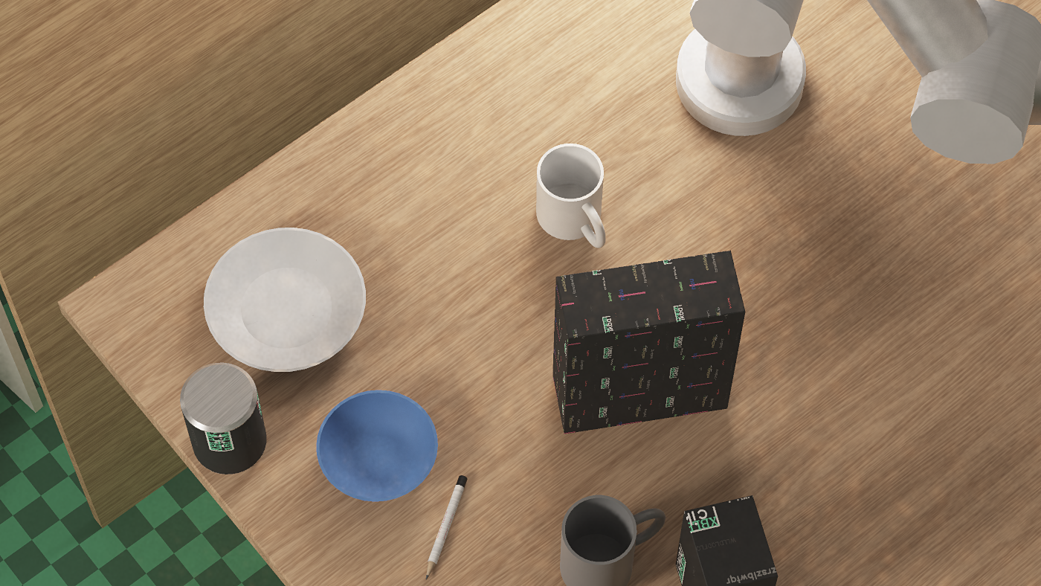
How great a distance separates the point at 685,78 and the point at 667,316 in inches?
16.45

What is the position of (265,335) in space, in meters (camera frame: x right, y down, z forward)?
(-0.260, 0.043, 2.512)

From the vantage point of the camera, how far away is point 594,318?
2283 millimetres

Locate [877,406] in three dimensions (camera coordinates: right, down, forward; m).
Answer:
(0.358, 0.114, 2.482)

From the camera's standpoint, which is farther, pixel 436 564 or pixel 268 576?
pixel 268 576

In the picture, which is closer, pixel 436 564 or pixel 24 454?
pixel 436 564

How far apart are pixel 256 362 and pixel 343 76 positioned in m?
0.504

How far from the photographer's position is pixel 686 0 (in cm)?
270.5

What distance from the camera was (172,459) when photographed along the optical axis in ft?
10.895

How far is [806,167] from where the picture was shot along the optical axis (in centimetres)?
260.8

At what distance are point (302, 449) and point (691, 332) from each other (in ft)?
1.389

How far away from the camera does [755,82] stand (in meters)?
2.583

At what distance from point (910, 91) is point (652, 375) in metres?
0.498

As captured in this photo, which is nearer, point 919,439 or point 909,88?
point 919,439

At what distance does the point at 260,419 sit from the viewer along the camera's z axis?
2403 mm

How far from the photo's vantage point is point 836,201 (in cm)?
259.0

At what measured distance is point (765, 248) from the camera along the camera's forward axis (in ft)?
8.411

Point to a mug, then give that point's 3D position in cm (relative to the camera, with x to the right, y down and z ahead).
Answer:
(602, 541), at (8.0, 24.2, 241.1)

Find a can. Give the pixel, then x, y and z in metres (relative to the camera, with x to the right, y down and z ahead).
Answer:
[224, 418], at (-0.282, 0.119, 2.353)
